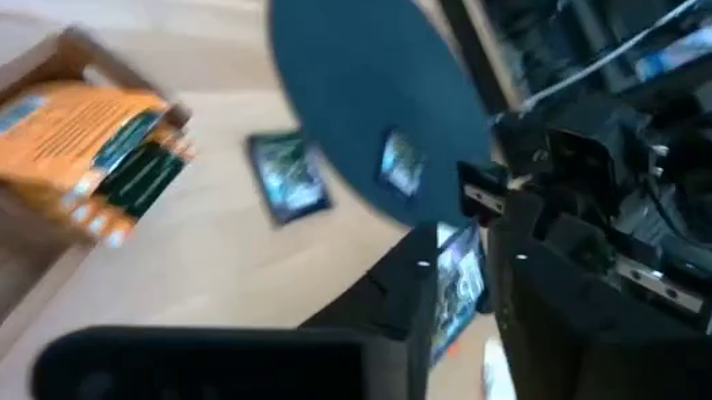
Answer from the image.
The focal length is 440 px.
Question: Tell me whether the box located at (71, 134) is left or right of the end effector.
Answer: left

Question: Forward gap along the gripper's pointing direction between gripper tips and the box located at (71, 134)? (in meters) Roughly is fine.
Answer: 0.09

